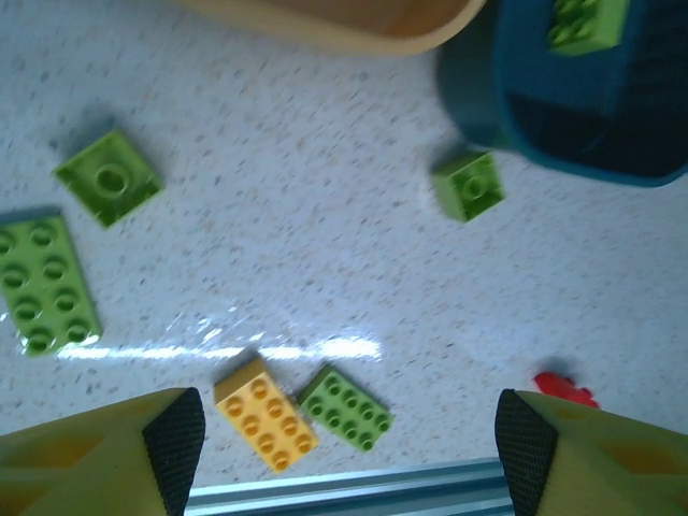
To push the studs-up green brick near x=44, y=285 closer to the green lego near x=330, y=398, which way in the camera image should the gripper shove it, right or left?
right
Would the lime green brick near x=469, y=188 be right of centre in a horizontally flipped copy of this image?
no
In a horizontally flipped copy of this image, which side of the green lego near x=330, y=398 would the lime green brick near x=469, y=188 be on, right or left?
left
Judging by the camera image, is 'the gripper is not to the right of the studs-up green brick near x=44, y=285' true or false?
false
